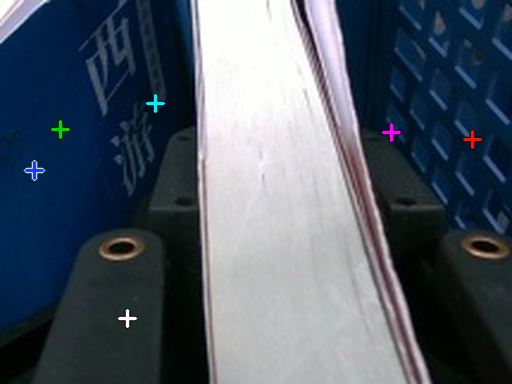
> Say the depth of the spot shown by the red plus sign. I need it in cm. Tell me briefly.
Close to 16.9 centimeters.
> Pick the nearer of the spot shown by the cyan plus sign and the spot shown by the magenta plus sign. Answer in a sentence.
The spot shown by the cyan plus sign sits closer.
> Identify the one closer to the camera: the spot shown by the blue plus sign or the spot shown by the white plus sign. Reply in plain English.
The spot shown by the white plus sign, I think.
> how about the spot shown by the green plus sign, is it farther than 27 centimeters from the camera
No
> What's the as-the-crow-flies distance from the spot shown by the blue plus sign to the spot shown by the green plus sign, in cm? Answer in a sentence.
I'd say 1.4 centimeters.
